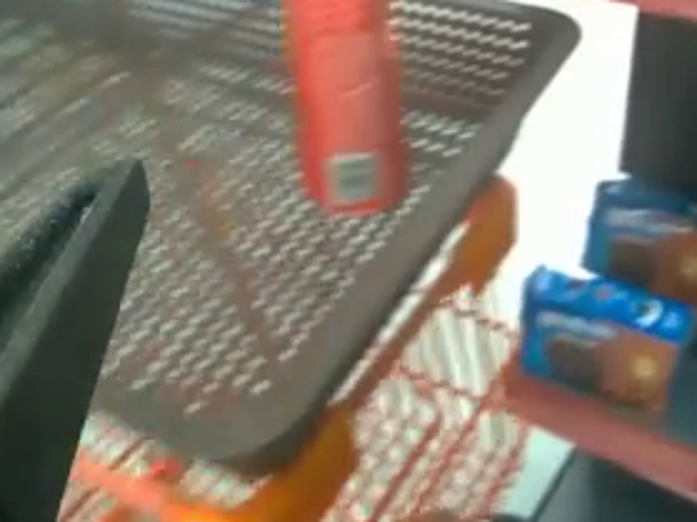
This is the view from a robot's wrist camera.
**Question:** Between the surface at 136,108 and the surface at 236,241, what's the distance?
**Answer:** Around 0.161 metres

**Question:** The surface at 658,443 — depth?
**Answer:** Around 0.699 metres

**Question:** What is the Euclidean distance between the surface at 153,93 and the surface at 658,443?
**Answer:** Around 0.509 metres

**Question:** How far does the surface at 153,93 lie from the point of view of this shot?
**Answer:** Around 0.601 metres

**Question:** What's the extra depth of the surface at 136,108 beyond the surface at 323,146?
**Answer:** Around 0.153 metres

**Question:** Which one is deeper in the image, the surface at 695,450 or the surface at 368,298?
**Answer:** The surface at 695,450

